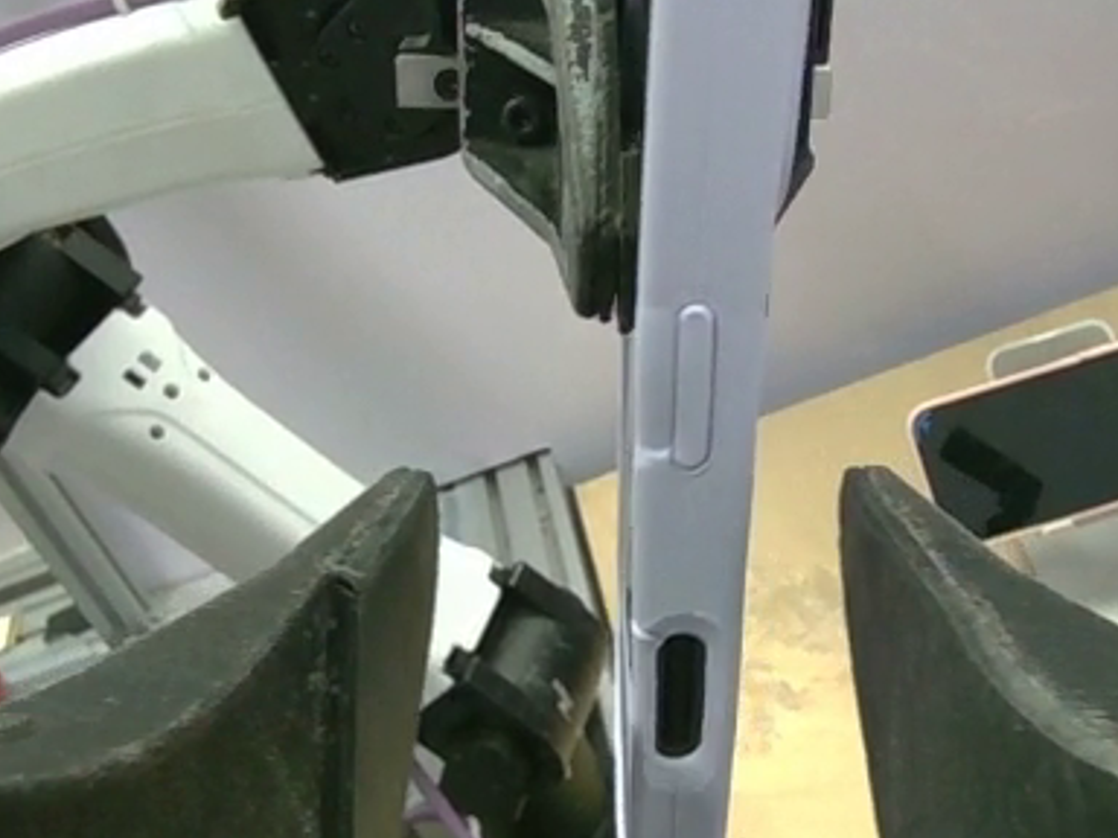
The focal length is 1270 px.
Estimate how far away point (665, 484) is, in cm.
12.4
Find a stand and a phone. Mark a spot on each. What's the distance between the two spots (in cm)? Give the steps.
Stand: pixel (1104, 560), depth: about 65.1 cm
Phone: pixel (1096, 429), depth: about 60.5 cm
Difference in the image plane: about 7.3 cm
Depth difference = 65.1 - 60.5 = 4.6 cm
Distance = sqrt(difference in the image plane^2 + depth difference^2) = sqrt(7.3^2 + 4.6^2) = 8.6 cm
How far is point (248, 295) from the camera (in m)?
0.76
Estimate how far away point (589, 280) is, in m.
0.16
